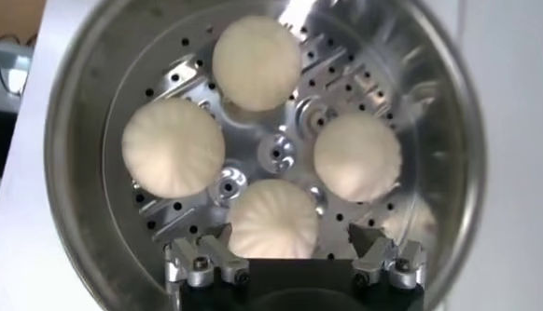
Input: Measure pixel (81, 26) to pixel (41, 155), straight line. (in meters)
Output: 0.262 m
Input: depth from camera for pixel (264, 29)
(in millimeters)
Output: 236 mm
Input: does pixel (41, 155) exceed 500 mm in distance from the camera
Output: No
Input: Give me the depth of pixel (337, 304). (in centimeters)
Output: 13.0 cm
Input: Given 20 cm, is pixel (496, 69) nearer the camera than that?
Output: No
